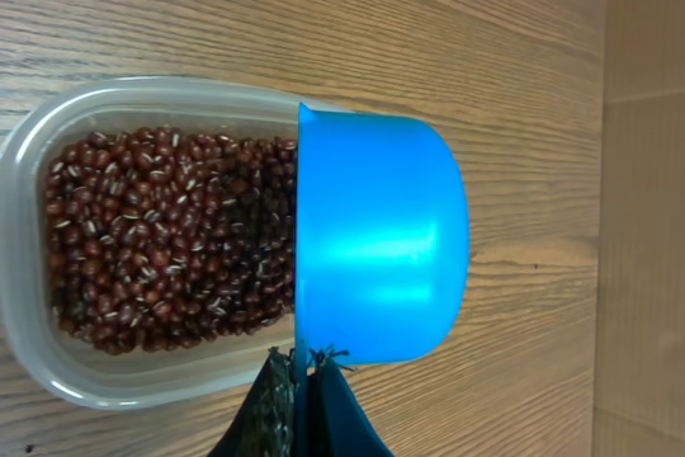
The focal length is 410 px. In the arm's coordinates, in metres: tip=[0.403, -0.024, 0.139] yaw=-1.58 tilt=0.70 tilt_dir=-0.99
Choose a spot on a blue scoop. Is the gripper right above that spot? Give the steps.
Blue scoop: at (383, 224)
Going straight down, the gripper lands at: (186, 299)
Error right in the image ≈ 0.017 m
Error up in the image ≈ 0.035 m
Image right, in the arm's axes = (cos(yaw), sin(yaw)) = (cos(-1.58), sin(-1.58)) = (-0.009, -1.000)
Image up, in the arm's axes = (-sin(yaw), cos(yaw)) = (1.000, -0.009)
Move = error right * image right + error up * image up = 0.017 * (-0.009, -1.000) + 0.035 * (1.000, -0.009) = (0.035, -0.017) m
Target = tip + move = (0.403, -0.024) + (0.035, -0.017) = (0.438, -0.041) m
Distance to move = sqrt(0.035^2 + (-0.017)^2) = 0.039 m
Lined up (within 0.02 m)? 0.039 >= 0.02, so no
